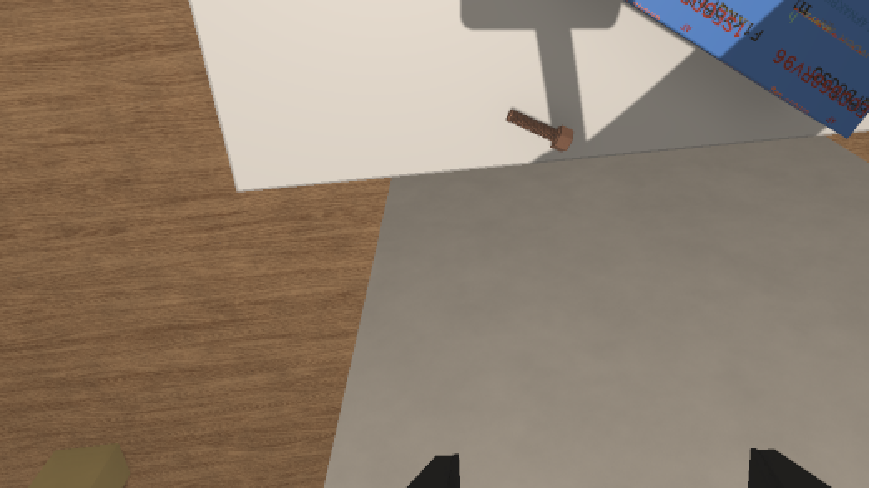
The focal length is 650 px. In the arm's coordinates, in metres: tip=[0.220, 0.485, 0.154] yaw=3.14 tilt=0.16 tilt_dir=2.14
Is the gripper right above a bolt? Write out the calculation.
Bolt: at (544, 130)
Spot straight below the gripper: (509, 120)
Offset right in the image ≈ 0.018 m
Offset up in the image ≈ -0.006 m
Image right, in the arm's axes = (cos(yaw), sin(yaw)) = (cos(3.14), sin(3.14)) = (-1.000, 0.002)
Image up, in the arm's axes = (-sin(yaw), cos(yaw)) = (-0.002, -1.000)
Move = offset right · image right + offset up · image up = 0.018 · (-1.000, 0.002) + (-0.006) · (-0.002, -1.000) = (-0.018, 0.006) m
New position = tip + move = (0.220, 0.485) + (-0.018, 0.006) = (0.202, 0.491) m
Distance to move = √((-0.018)² + 0.006²) = 0.019 m
Lined up (within 0.02 m)? 0.019 < 0.02, so yes
